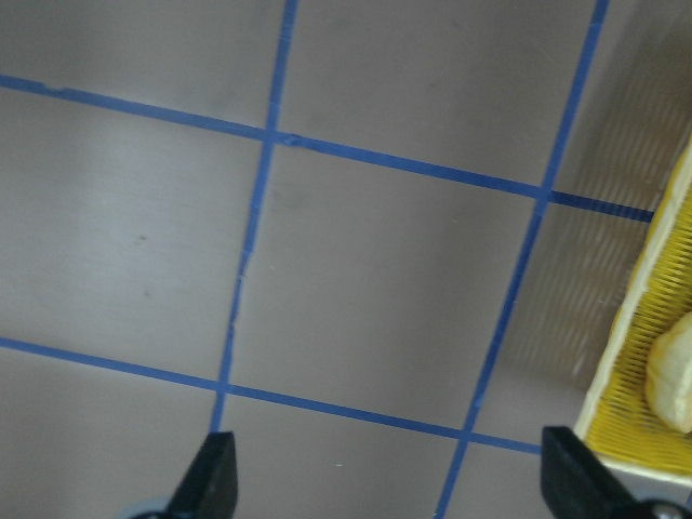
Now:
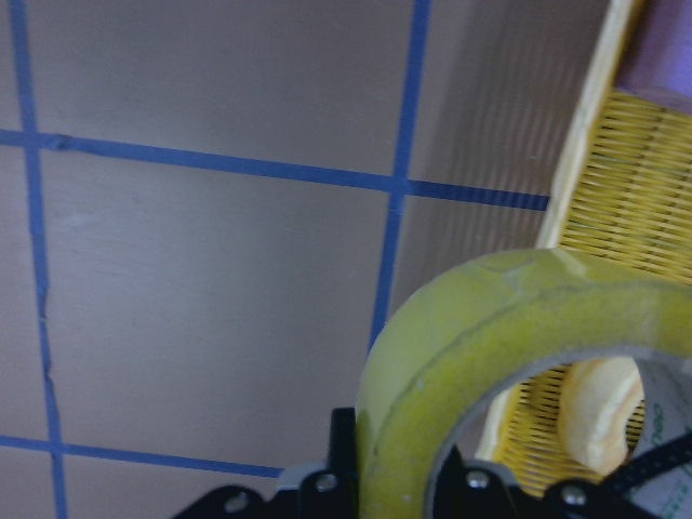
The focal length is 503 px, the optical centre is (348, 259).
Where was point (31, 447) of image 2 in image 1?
[205, 387]
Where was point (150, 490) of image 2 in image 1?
[298, 432]
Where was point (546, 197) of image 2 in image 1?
[651, 212]
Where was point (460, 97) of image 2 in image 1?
[598, 133]
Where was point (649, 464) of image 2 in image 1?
moved
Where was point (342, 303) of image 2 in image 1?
[484, 283]
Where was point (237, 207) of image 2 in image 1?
[417, 200]
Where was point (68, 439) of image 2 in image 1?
[235, 380]
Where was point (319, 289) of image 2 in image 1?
[469, 270]
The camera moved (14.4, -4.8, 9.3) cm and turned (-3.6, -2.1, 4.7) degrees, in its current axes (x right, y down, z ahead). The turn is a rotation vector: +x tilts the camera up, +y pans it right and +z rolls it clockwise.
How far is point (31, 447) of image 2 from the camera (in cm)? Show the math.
Match in image 1: (205, 387)
Lens distortion: small
Without the rotation = (205, 387) rotated by (3.6, 2.1, -4.7) degrees = (236, 363)
Shift in x = 236 - 31 = 205 px
Pixels from centre = 236 - 348 = -112 px
Depth = (focal length * move right - pixels from centre * move ahead) / shift = (503 * 14.4 - (-112) * 9.3) / 205 = (7243.2 - (-1041.6)) / 205 = 8284.8 / 205 = 40.4 cm
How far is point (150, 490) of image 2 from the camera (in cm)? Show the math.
Match in image 1: (298, 432)
Lens distortion: small
Without the rotation = (298, 432) rotated by (3.6, 2.1, -4.7) degrees = (330, 400)
Shift in x = 330 - 150 = 180 px
Pixels from centre = 330 - 348 = -18 px
Depth = (focal length * move right - pixels from centre * move ahead) / shift = (503 * 14.4 - (-18) * 9.3) / 180 = (7243.2 - (-167.4)) / 180 = 7410.6 / 180 = 41.2 cm
